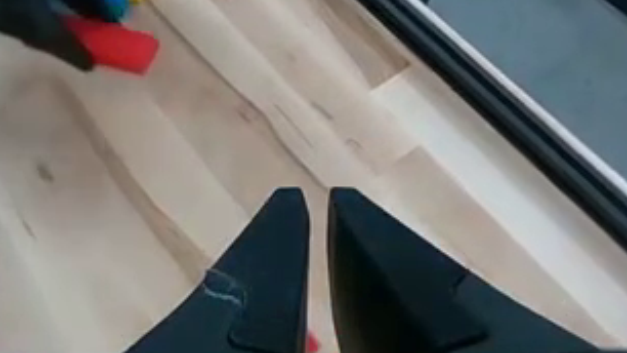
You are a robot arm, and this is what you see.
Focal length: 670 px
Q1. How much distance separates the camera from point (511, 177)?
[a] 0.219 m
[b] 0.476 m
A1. [b]

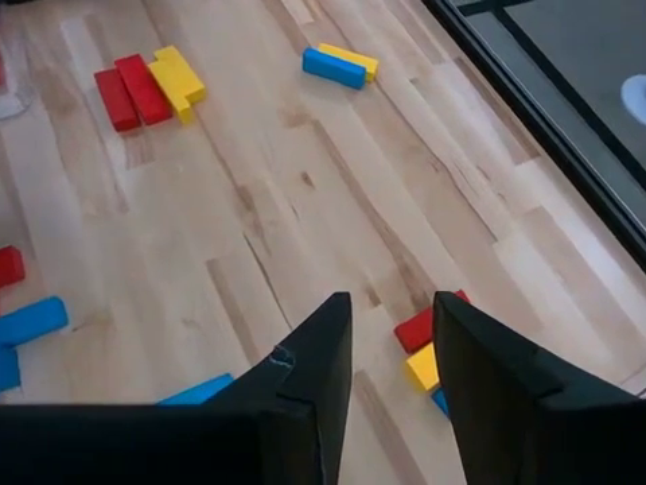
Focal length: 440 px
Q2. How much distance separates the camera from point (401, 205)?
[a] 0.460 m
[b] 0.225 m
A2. [a]

